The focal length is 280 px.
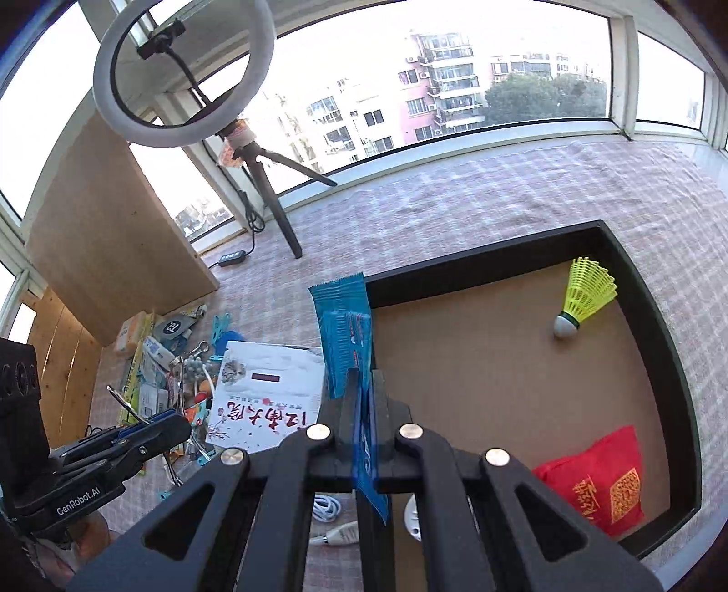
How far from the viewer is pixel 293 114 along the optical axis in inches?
15.20

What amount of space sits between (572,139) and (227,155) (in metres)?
0.631

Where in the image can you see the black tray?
(674,364)

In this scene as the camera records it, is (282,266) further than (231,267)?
No

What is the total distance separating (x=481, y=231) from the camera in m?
0.332

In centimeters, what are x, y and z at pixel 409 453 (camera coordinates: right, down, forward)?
(1.2, 4.1, 6.7)

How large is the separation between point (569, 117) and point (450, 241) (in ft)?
1.525

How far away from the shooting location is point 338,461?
0.064 m

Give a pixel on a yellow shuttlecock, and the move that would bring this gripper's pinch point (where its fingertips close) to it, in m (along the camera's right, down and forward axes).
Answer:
(583, 301), offset (0.210, -0.039, 0.082)

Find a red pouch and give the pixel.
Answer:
(601, 483)

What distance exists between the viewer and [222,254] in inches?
19.79

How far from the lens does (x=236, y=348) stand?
0.919ft

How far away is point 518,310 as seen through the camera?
0.261 m

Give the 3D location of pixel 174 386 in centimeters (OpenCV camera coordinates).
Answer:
(-28.5, 12.4, 33.3)

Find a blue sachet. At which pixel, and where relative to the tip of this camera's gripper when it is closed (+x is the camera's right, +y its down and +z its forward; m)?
[346,337], offset (-0.009, -0.022, -0.014)

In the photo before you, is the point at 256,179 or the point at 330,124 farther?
the point at 330,124

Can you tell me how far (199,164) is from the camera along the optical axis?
354mm

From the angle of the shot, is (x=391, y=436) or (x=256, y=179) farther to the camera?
(x=256, y=179)

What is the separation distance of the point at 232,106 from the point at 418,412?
0.393 m

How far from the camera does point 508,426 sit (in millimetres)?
207

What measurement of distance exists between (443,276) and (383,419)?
0.732 feet
